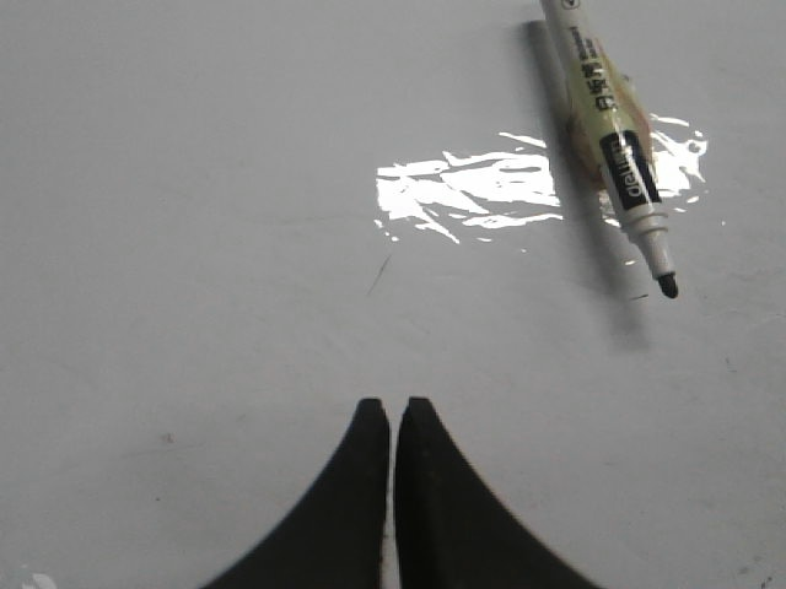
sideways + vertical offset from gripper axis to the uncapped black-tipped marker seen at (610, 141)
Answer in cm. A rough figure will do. 8 cm right, then 4 cm up.
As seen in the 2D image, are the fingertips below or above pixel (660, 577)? Above.
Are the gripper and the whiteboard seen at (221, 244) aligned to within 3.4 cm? Nope.
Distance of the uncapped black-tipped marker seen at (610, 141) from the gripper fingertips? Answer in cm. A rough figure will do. 14 cm.
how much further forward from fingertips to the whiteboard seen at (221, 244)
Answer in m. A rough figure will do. 0.11 m.
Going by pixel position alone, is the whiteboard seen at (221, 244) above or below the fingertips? Above.
